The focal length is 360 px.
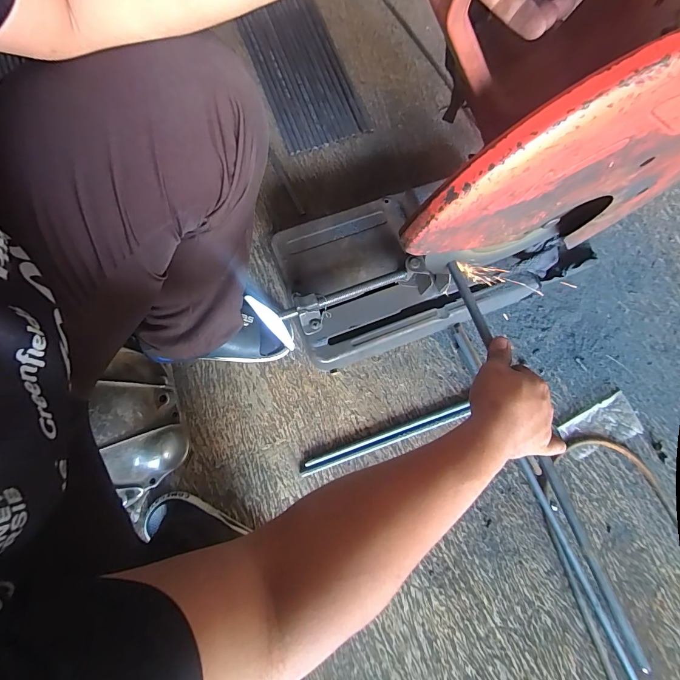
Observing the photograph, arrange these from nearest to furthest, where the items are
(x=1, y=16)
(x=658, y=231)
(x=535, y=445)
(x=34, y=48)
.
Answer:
1. (x=1, y=16)
2. (x=34, y=48)
3. (x=535, y=445)
4. (x=658, y=231)

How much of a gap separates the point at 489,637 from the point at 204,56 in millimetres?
825

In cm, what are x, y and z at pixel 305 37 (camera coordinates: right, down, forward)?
(-7.4, -65.1, 76.9)

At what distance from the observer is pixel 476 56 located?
0.771 feet

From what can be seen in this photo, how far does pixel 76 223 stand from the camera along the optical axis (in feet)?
0.931

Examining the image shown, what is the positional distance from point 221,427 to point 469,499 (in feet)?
1.506

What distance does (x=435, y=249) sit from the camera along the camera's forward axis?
0.309m

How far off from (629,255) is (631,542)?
1.748 feet

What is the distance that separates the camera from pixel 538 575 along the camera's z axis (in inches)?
23.20

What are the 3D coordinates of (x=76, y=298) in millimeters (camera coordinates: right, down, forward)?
(-234, -37, 318)

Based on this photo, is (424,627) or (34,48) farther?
(424,627)

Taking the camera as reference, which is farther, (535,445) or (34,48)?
(535,445)

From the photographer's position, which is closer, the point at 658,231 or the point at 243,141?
the point at 243,141

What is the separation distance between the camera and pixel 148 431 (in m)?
0.552

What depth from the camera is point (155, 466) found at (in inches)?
22.09

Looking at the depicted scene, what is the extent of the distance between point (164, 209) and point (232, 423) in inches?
16.69

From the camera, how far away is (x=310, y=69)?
76.2cm

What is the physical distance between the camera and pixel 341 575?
22.7 cm

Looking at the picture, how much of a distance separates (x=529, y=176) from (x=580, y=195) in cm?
8.9

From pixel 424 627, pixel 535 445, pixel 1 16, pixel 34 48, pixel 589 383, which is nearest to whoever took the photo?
pixel 1 16

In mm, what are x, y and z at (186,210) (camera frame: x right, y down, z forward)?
(-130, -110, 303)

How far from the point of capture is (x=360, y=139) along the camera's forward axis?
74.8 cm

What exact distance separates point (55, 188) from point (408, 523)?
36.1cm
